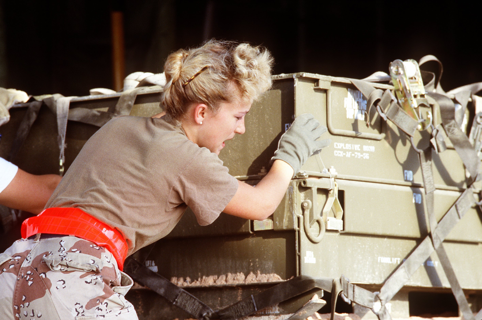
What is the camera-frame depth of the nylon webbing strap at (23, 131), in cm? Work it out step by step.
Opposite edges: (37, 101), (9, 161)
True size across the line of sight ≈ 35.2 cm
Size in the image = √((37 - 9)² + (161 - 101)²) = 66 px
Focal length ≈ 1020 px
Distance = focal length · true size / size in the image = 1020 · 35.2 / 66 = 544.0 cm
